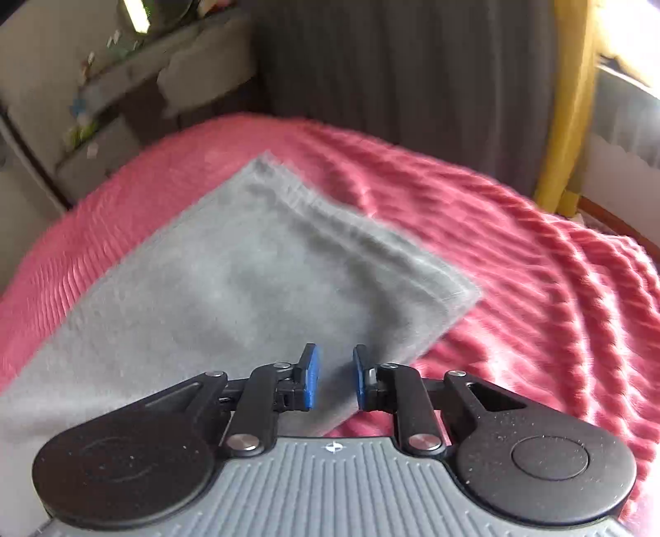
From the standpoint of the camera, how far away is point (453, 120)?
747mm

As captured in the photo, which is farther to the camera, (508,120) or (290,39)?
(290,39)

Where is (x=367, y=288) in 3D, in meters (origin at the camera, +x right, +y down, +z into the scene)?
(0.022, 0.003, 0.201)

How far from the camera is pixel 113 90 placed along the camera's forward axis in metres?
0.888

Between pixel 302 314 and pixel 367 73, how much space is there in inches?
38.54

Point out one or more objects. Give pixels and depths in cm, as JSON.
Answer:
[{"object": "yellow post", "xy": [569, 103], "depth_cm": 46.8}, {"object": "bedspread", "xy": [536, 289], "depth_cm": 18.9}, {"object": "dark curtain", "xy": [392, 74], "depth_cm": 79.1}, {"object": "pants", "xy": [231, 281], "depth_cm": 23.7}]

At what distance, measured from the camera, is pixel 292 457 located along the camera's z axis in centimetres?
5.4

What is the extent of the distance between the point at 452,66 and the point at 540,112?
254mm

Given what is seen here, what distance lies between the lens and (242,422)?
0.212ft

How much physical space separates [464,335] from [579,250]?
0.141 m

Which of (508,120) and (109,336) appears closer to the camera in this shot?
(109,336)

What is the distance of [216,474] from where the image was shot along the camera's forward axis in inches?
1.85

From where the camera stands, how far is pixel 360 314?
0.192 metres

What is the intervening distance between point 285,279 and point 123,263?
0.674ft

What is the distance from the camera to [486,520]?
35 millimetres

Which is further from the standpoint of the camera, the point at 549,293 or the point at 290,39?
the point at 290,39

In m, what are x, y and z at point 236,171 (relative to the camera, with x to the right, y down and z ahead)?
(-0.114, -0.131, 0.338)

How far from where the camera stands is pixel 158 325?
227 mm
